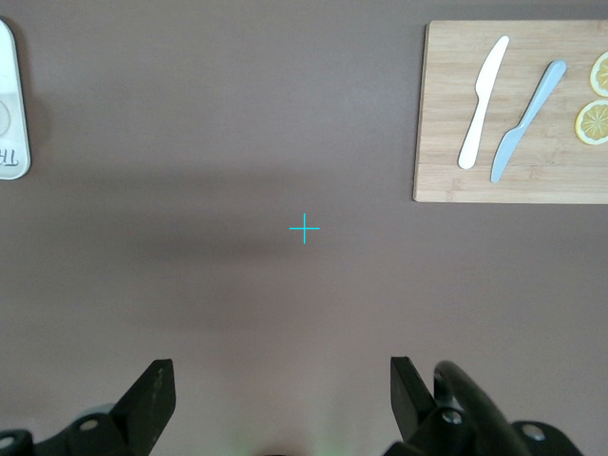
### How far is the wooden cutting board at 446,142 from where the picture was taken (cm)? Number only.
51.3

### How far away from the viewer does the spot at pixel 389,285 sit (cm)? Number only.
58.1

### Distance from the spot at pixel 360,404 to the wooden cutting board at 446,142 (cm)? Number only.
45.5

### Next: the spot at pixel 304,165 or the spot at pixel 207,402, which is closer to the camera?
spot at pixel 304,165

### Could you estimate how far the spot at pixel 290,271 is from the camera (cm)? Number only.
57.7

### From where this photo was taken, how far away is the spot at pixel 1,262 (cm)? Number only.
58.0

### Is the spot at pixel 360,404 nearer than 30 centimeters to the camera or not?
no

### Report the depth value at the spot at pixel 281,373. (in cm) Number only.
62.4

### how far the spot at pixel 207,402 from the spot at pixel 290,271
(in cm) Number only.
28.7

